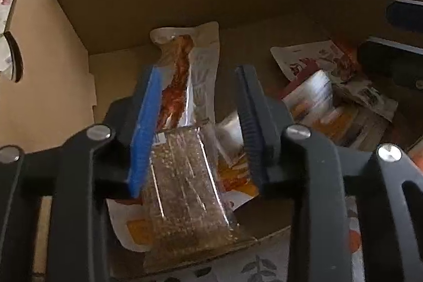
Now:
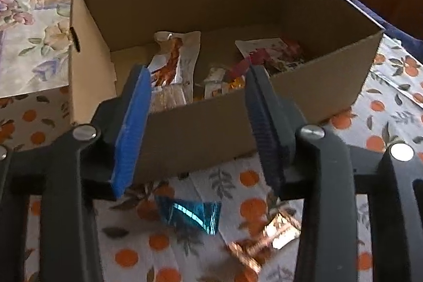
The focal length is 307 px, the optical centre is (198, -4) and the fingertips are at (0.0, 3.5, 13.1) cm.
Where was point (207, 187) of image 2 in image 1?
out of view
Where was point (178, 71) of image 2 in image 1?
[190, 95]
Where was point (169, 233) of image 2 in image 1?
out of view
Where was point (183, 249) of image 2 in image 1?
out of view
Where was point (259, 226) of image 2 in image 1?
out of view
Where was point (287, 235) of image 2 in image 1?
out of view
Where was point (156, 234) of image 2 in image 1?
out of view
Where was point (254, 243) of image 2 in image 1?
out of view
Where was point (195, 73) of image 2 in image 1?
[217, 98]
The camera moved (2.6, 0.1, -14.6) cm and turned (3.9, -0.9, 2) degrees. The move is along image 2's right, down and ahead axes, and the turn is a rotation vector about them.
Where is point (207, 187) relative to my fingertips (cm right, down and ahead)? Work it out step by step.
In image 1: out of view, so can't triangulate
Depth ≈ 26.0 cm
Right of the camera ≈ 0.9 cm
Down from the camera ≈ 18.8 cm
Offset = (right, down, depth) - fingertips = (0.9, 18.8, 26.0) - (0.0, 3.5, 13.1) = (0.9, 15.3, 12.9) cm
Between the fingers? no
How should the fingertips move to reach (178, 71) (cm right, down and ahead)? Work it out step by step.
In image 1: (190, 95)
Lens distortion: small
Corrected for the turn = (190, 95) rotated by (-3.9, 0.9, -2) degrees = (199, 119)
Shift in y = 119 - 71 = 48 px
Pixels from centre = 119 - (-4) = 123 px
Depth = (focal length · move down - pixels from centre · move ahead) / shift = (307 · 0.1 - 123 · (-14.6)) / 48 = (30.7 - (-1795.8)) / 48 = 1826.5 / 48 = 38.1 cm
Right of the camera ≈ -2.5 cm
Down from the camera ≈ 9.5 cm
Offset = (right, down, depth) - fingertips = (-2.5, 9.5, 38.1) - (0.0, 3.5, 13.1) = (-2.5, 6.0, 25.0) cm
Between the fingers? no
